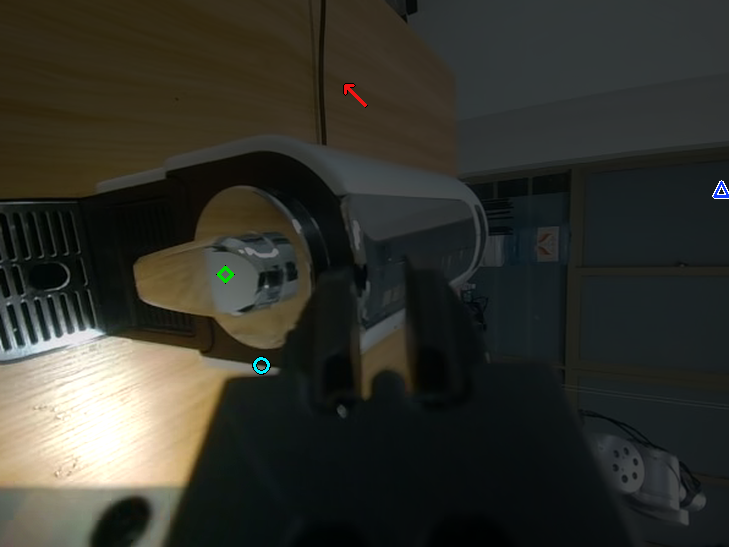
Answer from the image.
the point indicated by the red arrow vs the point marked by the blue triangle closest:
the point indicated by the red arrow
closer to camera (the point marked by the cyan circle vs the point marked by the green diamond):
the point marked by the green diamond
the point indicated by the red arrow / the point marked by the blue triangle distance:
193.2 centimeters
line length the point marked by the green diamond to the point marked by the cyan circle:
5.8 centimeters
